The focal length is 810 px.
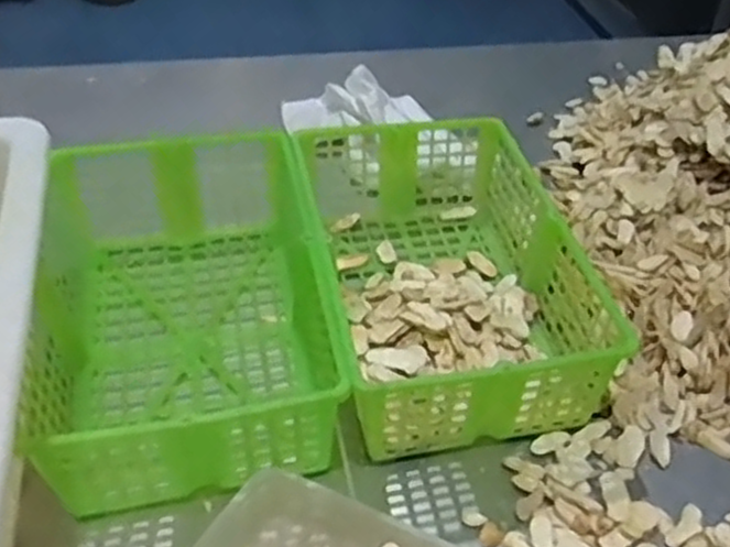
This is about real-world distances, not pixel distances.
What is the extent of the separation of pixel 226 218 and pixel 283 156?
0.109 metres

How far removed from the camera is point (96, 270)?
79.4 centimetres

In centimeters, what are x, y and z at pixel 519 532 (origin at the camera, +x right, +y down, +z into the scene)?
(11.2, 18.8, 57.8)

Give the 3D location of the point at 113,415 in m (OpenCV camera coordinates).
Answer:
(-0.196, 0.112, 0.660)

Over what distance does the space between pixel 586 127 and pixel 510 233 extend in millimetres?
263

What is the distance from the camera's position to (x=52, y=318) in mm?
687

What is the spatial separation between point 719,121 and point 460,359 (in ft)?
1.230

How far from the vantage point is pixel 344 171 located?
91.9cm

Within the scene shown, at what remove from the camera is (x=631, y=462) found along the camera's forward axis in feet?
2.054

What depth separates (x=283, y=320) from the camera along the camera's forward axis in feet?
2.462

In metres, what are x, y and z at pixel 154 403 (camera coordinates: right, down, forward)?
(-0.168, 0.105, 0.673)

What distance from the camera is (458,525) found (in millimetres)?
586

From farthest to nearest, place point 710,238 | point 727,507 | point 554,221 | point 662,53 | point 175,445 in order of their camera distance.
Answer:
point 662,53, point 710,238, point 554,221, point 727,507, point 175,445

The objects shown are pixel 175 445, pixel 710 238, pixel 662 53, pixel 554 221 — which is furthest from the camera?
pixel 662 53

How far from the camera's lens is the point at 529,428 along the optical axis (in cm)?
63.6

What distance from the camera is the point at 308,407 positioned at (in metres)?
0.552

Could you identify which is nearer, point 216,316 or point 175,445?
point 175,445

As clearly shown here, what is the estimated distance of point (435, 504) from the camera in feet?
1.970

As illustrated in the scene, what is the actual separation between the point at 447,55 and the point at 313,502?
774mm

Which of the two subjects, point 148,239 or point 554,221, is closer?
point 554,221

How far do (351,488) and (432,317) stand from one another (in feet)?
0.546

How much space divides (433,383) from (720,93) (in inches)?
18.64

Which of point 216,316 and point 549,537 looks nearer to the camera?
point 549,537
